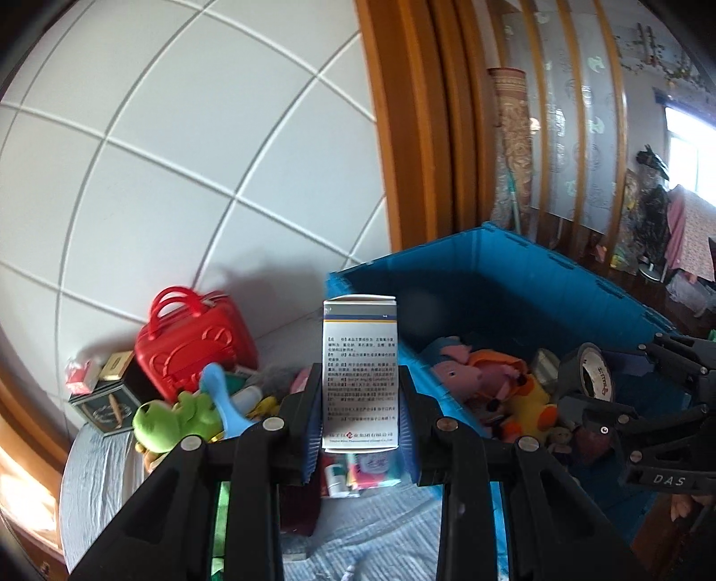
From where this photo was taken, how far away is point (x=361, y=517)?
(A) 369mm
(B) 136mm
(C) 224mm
(A) 369mm
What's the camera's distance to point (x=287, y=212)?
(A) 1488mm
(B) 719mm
(B) 719mm
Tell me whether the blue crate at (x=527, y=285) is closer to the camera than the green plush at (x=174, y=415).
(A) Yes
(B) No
(B) No
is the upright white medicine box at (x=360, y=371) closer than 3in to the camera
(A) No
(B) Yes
(A) No
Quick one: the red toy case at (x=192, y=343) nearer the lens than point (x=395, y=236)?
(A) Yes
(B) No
(A) Yes
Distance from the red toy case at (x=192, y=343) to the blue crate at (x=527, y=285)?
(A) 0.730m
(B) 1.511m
(A) 0.730m
